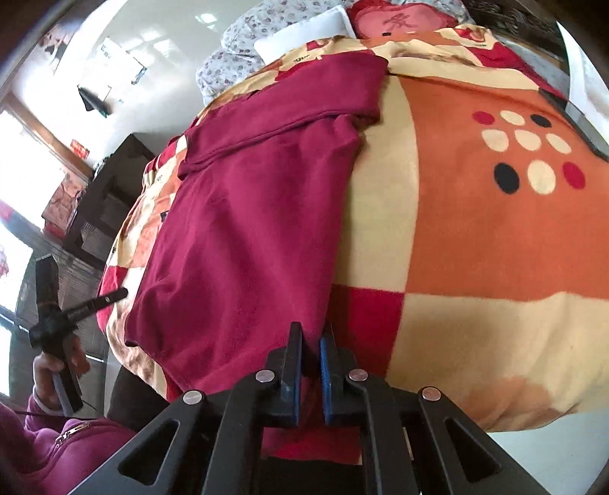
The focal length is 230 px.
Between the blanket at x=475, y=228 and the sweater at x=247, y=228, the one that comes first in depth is the blanket.
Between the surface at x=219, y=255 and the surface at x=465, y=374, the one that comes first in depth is the surface at x=465, y=374.
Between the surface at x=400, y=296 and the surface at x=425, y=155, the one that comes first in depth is the surface at x=400, y=296.
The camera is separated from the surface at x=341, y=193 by 7.1 inches.
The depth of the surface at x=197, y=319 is 7.5 inches.
